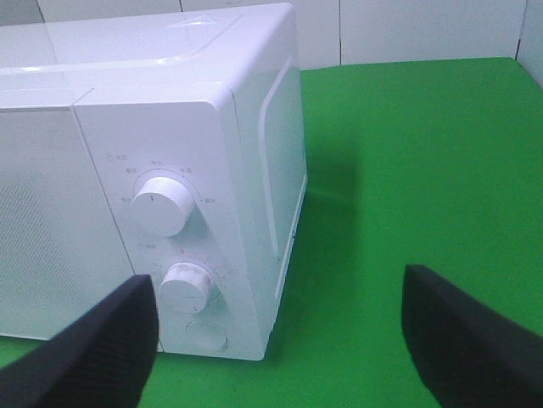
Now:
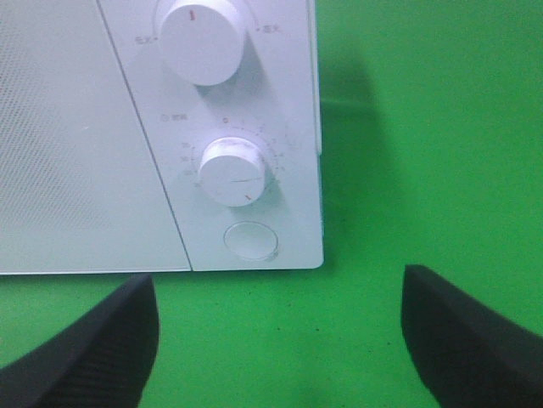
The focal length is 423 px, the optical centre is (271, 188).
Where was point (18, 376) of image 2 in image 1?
on the gripper
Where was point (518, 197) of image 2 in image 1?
hidden
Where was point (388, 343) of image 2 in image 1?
out of view
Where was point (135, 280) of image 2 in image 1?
on the gripper
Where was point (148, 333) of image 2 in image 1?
on the gripper
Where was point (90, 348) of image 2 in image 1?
on the gripper
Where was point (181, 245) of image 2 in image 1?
hidden
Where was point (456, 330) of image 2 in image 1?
on the gripper
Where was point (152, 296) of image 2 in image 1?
on the gripper
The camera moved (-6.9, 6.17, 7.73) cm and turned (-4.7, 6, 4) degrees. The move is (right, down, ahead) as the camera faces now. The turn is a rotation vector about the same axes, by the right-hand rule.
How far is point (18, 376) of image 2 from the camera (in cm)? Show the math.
Match in image 1: it moves with the camera, so can't triangulate
Depth by eye ≈ 7.1 cm
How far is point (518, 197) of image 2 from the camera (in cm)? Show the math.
Match in image 1: hidden, so can't triangulate
Depth by eye ≈ 35.6 cm
